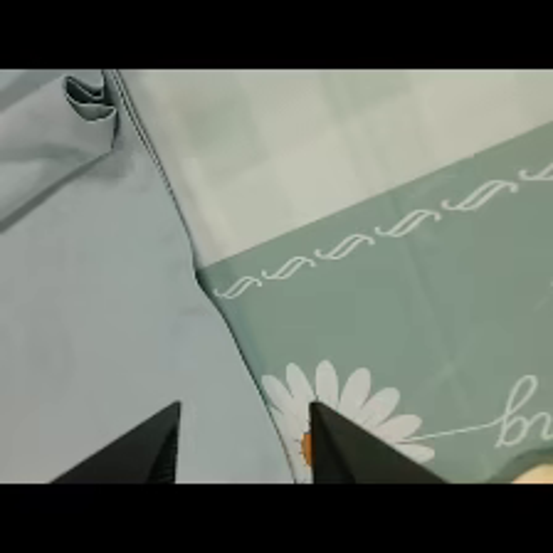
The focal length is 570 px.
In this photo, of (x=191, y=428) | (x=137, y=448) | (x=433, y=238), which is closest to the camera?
(x=137, y=448)

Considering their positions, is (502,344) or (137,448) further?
(502,344)

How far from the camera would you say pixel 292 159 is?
0.31 meters

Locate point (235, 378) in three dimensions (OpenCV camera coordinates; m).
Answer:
(-0.003, 0.048, 0.378)

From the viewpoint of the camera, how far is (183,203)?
1.141 feet

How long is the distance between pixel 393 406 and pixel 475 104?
0.565 feet

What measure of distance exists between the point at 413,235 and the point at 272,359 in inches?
4.64

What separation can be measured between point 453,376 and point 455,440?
0.138 ft

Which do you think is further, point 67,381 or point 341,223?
point 67,381

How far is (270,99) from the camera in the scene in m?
0.31

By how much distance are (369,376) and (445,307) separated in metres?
0.06

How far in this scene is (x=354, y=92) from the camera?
288 mm

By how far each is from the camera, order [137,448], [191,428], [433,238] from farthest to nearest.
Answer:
1. [191,428]
2. [433,238]
3. [137,448]

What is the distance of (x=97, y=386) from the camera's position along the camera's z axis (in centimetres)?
43.1

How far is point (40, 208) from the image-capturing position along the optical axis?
1.281 feet

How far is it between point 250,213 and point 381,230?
76 millimetres

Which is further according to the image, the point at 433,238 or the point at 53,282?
the point at 53,282

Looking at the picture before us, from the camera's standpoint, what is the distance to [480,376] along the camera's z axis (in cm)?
31.4

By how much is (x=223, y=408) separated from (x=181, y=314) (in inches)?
2.84

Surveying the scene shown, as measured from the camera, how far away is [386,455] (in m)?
0.15

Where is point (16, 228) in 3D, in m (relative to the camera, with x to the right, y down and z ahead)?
(-0.160, -0.056, 0.404)

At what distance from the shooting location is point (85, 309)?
1.341 feet

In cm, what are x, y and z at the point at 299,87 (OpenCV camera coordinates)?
(3.1, -11.5, 29.7)
